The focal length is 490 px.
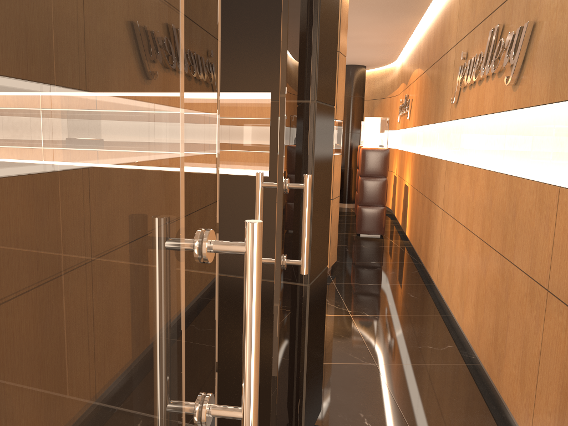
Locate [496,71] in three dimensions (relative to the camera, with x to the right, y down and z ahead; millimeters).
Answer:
(1454, -969, 3362)

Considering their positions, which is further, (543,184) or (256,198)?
(543,184)

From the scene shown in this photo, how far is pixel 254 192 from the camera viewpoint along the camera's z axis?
7.93 ft

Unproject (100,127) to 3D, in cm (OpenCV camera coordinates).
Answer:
(-14, -6, 37)

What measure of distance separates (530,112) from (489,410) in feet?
5.97

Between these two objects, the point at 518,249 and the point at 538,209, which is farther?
the point at 518,249

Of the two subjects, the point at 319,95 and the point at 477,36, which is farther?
the point at 477,36

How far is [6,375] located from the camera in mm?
281

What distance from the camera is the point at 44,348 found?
0.32 metres

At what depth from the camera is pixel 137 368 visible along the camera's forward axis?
46 centimetres

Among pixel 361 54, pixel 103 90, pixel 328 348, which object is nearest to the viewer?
pixel 103 90

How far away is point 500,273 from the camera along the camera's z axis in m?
3.17

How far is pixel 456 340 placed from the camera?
13.5ft

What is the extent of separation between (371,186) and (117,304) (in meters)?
8.00

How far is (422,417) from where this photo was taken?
2961mm

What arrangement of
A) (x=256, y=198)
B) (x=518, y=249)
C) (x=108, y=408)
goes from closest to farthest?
(x=108, y=408) → (x=256, y=198) → (x=518, y=249)

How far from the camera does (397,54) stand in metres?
9.68

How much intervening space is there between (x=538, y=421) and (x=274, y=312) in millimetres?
1762

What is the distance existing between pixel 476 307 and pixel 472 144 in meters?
1.34

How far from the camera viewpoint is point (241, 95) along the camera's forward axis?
237 cm

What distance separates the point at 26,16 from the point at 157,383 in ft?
1.23

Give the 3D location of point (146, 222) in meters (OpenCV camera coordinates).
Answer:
(-0.13, 0.01, 0.47)

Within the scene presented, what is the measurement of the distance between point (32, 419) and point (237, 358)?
2.36m
